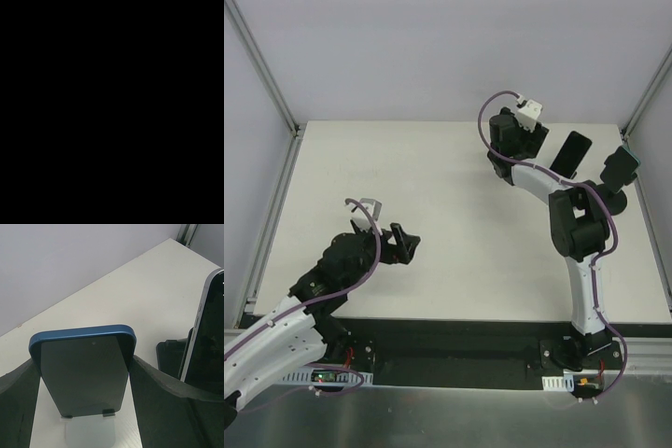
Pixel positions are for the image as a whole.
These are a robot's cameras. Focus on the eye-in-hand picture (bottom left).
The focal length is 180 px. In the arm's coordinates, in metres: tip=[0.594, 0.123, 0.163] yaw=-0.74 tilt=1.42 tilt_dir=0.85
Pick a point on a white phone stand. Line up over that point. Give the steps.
White phone stand: pixel (88, 431)
Spot straight below the gripper: (85, 360)
Gap right in the image ≈ -0.013 m
Gap up in the image ≈ -0.044 m
Image right, in the arm's axes = (cos(yaw), sin(yaw)) = (cos(-0.74), sin(-0.74)) = (0.738, -0.674)
Image up, in the arm's axes = (-sin(yaw), cos(yaw)) = (0.674, 0.738)
Move = gap right × image right + gap up × image up = -0.013 × (0.738, -0.674) + (-0.044) × (0.674, 0.738) = (-0.039, -0.024) m
Goal = tip + move = (0.594, 0.123) + (-0.039, -0.024) = (0.555, 0.099) m
Distance to move = √((-0.039)² + (-0.024)²) = 0.046 m
Lined up before moving (within 0.02 m)? 0.046 ≥ 0.02, so no
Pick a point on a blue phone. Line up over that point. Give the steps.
Blue phone: pixel (84, 373)
Spot straight below the gripper: (85, 360)
Gap right in the image ≈ -0.001 m
Gap up in the image ≈ -0.013 m
Image right, in the arm's axes = (cos(yaw), sin(yaw)) = (cos(-0.74), sin(-0.74)) = (0.738, -0.674)
Image up, in the arm's axes = (-sin(yaw), cos(yaw)) = (0.674, 0.738)
Move = gap right × image right + gap up × image up = -0.001 × (0.738, -0.674) + (-0.013) × (0.674, 0.738) = (-0.010, -0.009) m
Goal = tip + move = (0.594, 0.123) + (-0.010, -0.009) = (0.584, 0.114) m
Distance to move = √((-0.010)² + (-0.009)²) = 0.013 m
Lined up before moving (within 0.02 m)? 0.013 < 0.02, so yes
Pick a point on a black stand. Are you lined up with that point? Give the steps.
Black stand: pixel (170, 355)
Spot straight below the gripper: (85, 360)
Gap right in the image ≈ 0.117 m
Gap up in the image ≈ 0.061 m
Image right, in the arm's axes = (cos(yaw), sin(yaw)) = (cos(-0.74), sin(-0.74)) = (0.738, -0.674)
Image up, in the arm's axes = (-sin(yaw), cos(yaw)) = (0.674, 0.738)
Move = gap right × image right + gap up × image up = 0.117 × (0.738, -0.674) + 0.061 × (0.674, 0.738) = (0.127, -0.034) m
Goal = tip + move = (0.594, 0.123) + (0.127, -0.034) = (0.721, 0.089) m
Distance to move = √(0.127² + (-0.034)²) = 0.131 m
Lined up (within 0.02 m)? 0.131 ≥ 0.02, so no
